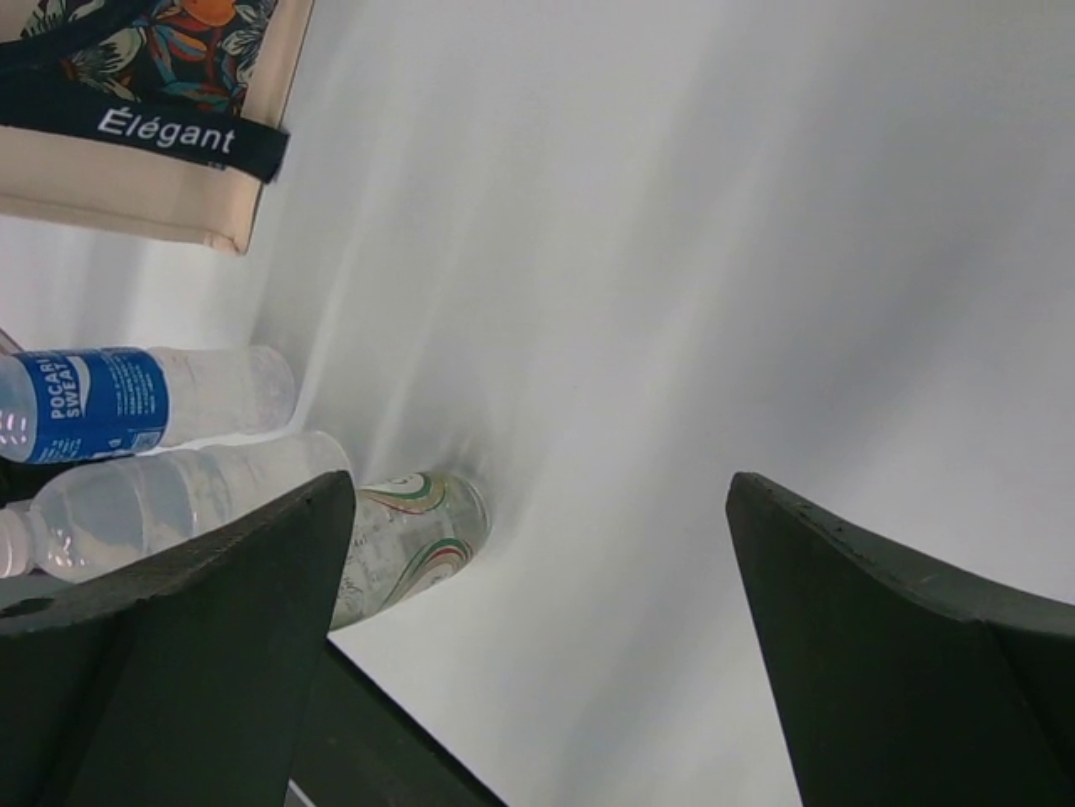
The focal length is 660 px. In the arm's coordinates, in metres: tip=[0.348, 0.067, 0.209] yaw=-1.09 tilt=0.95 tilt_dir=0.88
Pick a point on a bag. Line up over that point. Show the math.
Bag: pixel (125, 93)
Going straight down, the gripper lands at: (734, 426)
Gap right in the picture ≈ -0.336 m
Gap up in the picture ≈ 0.198 m
Picture right, in the arm's axes = (cos(yaw), sin(yaw)) = (cos(-1.09), sin(-1.09)) = (0.462, -0.887)
Picture up, in the arm's axes = (-sin(yaw), cos(yaw)) = (0.887, 0.462)
Move = gap right · picture right + gap up · picture up = -0.336 · (0.462, -0.887) + 0.198 · (0.887, 0.462) = (0.020, 0.390) m
New position = tip + move = (0.348, 0.067) + (0.020, 0.390) = (0.368, 0.457) m
Length of the move = √(0.020² + 0.390²) = 0.391 m
Lined up already (within 0.02 m)? 0.391 ≥ 0.02, so no
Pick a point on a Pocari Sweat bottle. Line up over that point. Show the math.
Pocari Sweat bottle: pixel (110, 402)
Going straight down, the gripper lands at: (734, 426)
Gap right in the picture ≈ -0.314 m
Gap up in the picture ≈ 0.014 m
Picture right, in the arm's axes = (cos(yaw), sin(yaw)) = (cos(-1.09), sin(-1.09)) = (0.462, -0.887)
Picture up, in the arm's axes = (-sin(yaw), cos(yaw)) = (0.887, 0.462)
Move = gap right · picture right + gap up · picture up = -0.314 · (0.462, -0.887) + 0.014 · (0.887, 0.462) = (-0.133, 0.285) m
New position = tip + move = (0.348, 0.067) + (-0.133, 0.285) = (0.215, 0.352) m
Length of the move = √((-0.133)² + 0.285²) = 0.315 m
Lined up already (within 0.02 m)? 0.315 ≥ 0.02, so no
